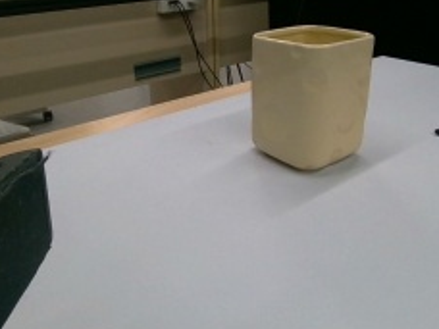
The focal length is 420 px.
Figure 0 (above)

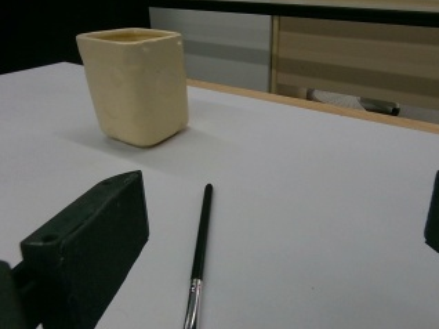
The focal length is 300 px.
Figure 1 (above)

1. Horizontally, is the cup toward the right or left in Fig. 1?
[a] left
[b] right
[a]
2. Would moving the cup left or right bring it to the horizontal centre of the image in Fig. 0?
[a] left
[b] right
[a]
